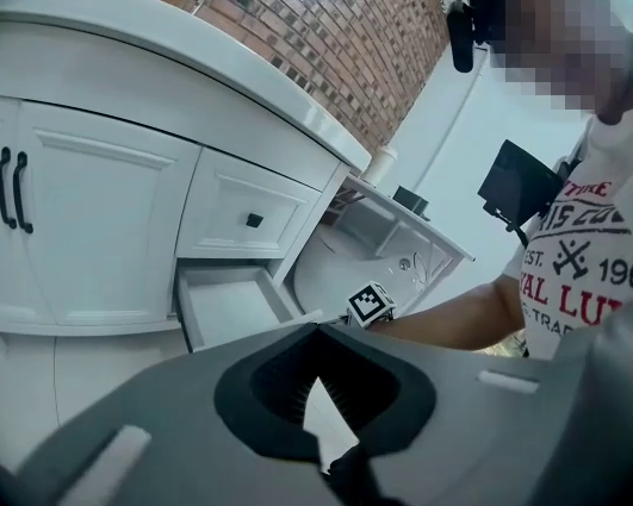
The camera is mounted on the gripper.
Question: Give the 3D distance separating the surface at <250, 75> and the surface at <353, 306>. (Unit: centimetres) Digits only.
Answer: 40.2

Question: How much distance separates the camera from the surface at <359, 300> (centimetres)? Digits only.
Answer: 34.0

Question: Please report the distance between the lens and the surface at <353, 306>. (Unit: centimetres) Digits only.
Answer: 34.0

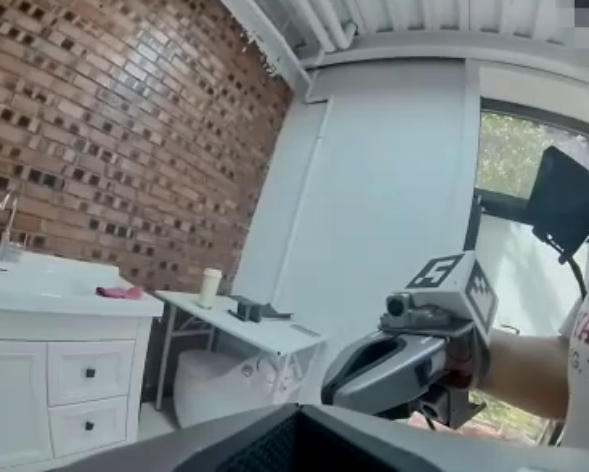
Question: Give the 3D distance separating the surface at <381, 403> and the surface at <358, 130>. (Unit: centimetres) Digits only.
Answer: 194.9

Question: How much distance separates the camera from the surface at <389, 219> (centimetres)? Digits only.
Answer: 153.5

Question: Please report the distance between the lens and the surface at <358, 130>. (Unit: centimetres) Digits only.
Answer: 179.5

